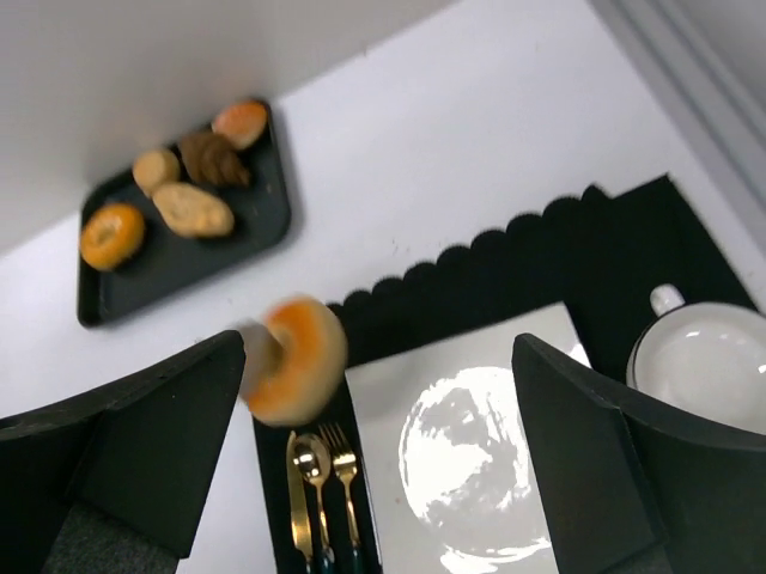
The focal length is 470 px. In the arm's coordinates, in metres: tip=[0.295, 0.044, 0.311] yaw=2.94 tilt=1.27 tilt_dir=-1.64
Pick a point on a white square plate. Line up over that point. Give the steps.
White square plate: pixel (448, 463)
Where the gripper would land: (521, 420)
Offset right in the picture ≈ -0.064 m
Offset up in the picture ≈ -0.035 m
Picture right, in the arm's axes = (cos(yaw), sin(yaw)) = (cos(2.94), sin(2.94)) = (-0.980, 0.200)
Picture up, in the arm's axes = (-sin(yaw), cos(yaw)) = (-0.200, -0.980)
Move = offset right * picture right + offset up * picture up = -0.064 * (-0.980, 0.200) + (-0.035) * (-0.200, -0.980) = (0.070, 0.022) m
New position = tip + move = (0.295, 0.044) + (0.070, 0.022) = (0.365, 0.066) m
Distance to move = sqrt(0.070^2 + 0.022^2) = 0.073 m
Lined up before the move (within 0.02 m)? 0.073 >= 0.02, so no
